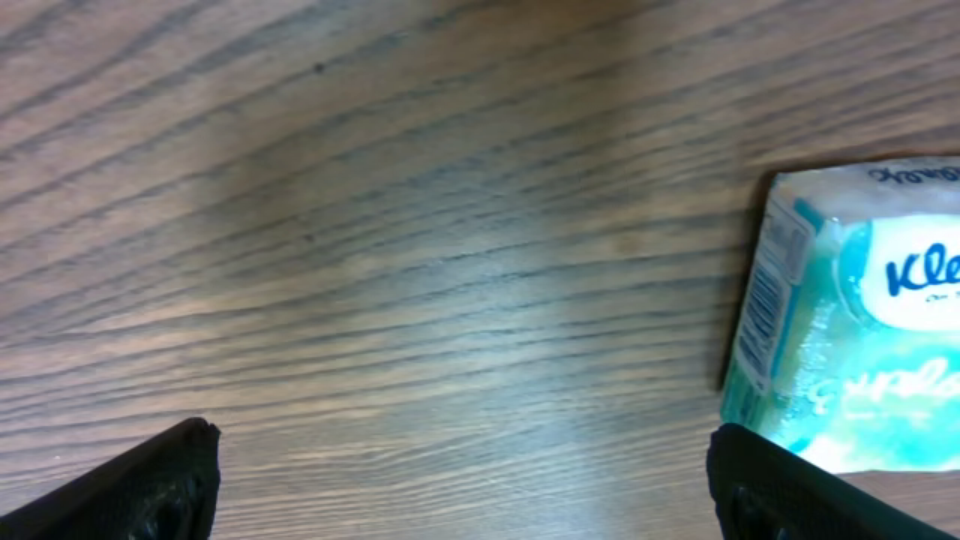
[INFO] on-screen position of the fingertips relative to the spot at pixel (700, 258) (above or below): below
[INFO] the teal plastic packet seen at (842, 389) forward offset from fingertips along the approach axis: 1.2 cm
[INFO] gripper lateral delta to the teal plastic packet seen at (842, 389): 7.9 cm to the right
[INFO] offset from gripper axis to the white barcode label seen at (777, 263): 6.5 cm to the right / 2.9 cm up
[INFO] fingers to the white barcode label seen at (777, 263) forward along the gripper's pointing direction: 2.3 cm
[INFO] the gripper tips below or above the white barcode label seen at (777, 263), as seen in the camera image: below
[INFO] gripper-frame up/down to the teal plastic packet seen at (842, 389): 0.5 cm up
